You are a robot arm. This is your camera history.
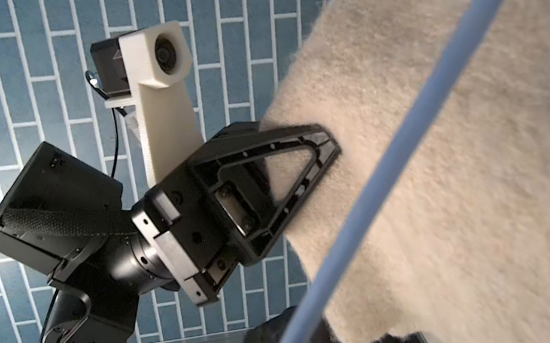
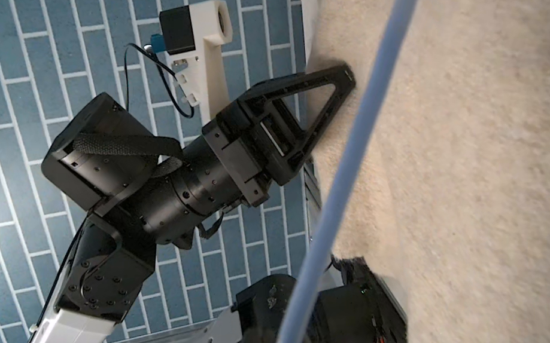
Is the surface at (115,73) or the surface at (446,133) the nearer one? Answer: The surface at (446,133).
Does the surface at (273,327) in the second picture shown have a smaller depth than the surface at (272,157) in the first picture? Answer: No.
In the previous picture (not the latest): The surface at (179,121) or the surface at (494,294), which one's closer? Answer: The surface at (494,294).
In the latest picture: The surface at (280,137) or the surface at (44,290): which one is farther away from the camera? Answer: The surface at (44,290).
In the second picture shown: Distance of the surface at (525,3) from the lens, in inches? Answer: 4.3 inches.
